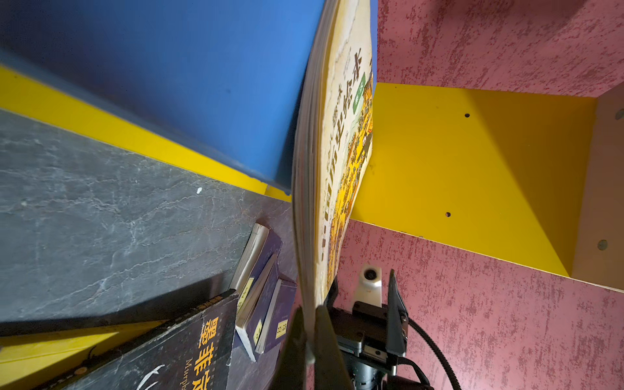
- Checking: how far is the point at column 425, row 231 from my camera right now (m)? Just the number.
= 0.289
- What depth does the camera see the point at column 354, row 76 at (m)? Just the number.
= 0.136
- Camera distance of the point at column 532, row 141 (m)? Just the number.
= 0.268
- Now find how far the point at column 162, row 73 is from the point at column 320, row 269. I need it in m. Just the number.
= 0.082
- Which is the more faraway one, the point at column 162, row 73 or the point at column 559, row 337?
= point at column 559, row 337
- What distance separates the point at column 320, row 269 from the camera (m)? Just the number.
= 0.095
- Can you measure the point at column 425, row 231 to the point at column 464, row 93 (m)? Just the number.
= 0.183
